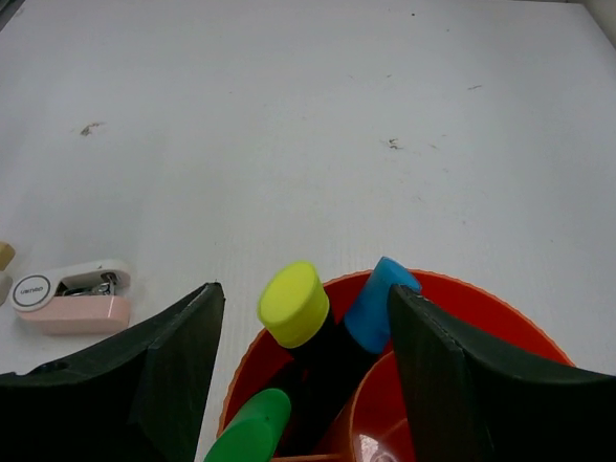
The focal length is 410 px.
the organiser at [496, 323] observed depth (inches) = 7.5
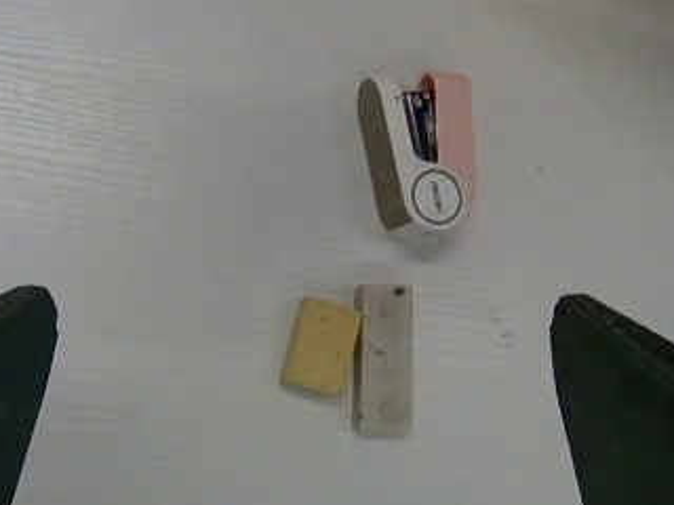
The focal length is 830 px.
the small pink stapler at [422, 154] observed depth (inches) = 12.1
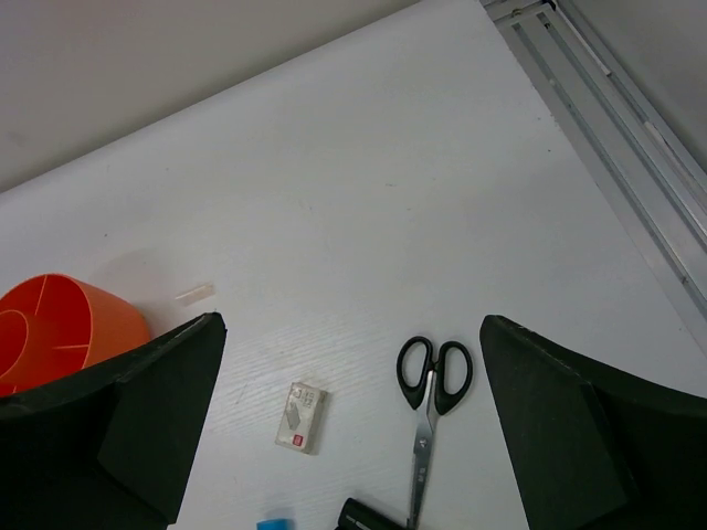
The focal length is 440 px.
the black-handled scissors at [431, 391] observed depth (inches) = 14.5
